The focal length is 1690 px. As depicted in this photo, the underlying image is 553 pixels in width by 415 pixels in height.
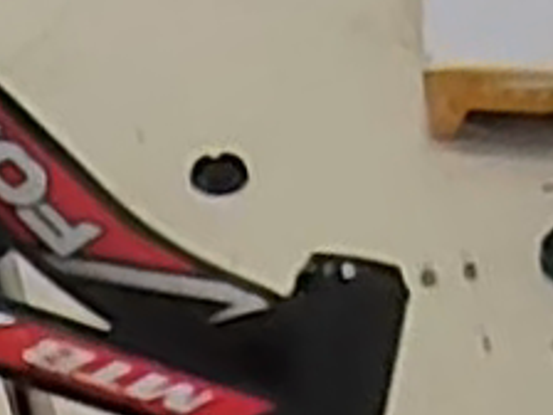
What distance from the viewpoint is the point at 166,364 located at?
0.858 m

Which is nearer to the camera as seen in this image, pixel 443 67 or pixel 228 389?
pixel 228 389

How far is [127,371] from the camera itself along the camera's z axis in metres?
0.838

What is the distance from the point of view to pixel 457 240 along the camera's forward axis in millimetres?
1492

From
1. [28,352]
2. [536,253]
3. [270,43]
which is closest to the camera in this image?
[28,352]

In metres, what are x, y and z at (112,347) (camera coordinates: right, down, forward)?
(-0.082, 0.070, 0.850)

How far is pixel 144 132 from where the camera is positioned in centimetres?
163.3

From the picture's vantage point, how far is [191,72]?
169.4 cm

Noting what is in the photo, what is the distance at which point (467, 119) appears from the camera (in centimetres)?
159.6

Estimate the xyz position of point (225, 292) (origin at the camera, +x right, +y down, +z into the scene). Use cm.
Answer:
(-2.5, 4.2, 84.0)

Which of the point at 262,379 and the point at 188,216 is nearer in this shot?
the point at 262,379

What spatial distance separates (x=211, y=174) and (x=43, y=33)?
11.25 inches

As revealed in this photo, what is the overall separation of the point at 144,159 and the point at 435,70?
0.949 ft

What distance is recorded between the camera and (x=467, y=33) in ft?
5.427

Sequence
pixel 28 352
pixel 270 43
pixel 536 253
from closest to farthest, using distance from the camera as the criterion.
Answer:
pixel 28 352 < pixel 536 253 < pixel 270 43

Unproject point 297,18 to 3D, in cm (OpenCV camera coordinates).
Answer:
(2.2, -19.7, 175.3)

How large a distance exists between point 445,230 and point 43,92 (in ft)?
1.449

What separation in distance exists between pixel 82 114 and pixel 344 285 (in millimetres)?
844

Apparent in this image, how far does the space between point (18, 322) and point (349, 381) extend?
168 millimetres

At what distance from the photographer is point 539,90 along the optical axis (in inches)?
61.62

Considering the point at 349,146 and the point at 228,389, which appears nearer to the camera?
the point at 228,389

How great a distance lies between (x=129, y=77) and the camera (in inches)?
66.72

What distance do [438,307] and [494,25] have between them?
343mm
